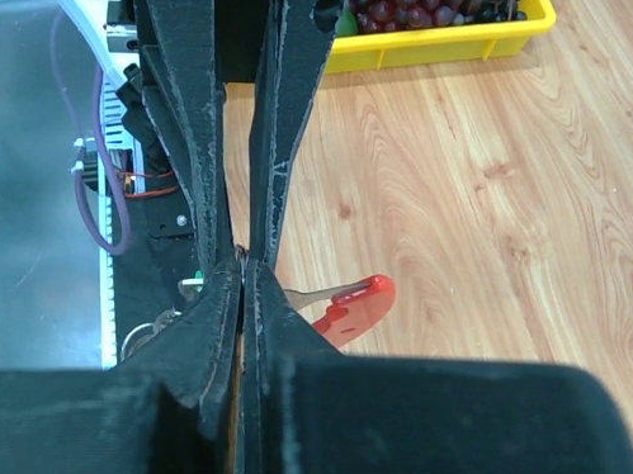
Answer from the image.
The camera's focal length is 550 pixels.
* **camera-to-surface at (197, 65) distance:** 5.3 in
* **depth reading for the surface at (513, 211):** 22.8 in
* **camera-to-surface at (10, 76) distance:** 22.9 in
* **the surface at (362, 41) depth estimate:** 22.5 in
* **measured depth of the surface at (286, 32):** 5.4 in
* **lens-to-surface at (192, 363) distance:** 3.1 in
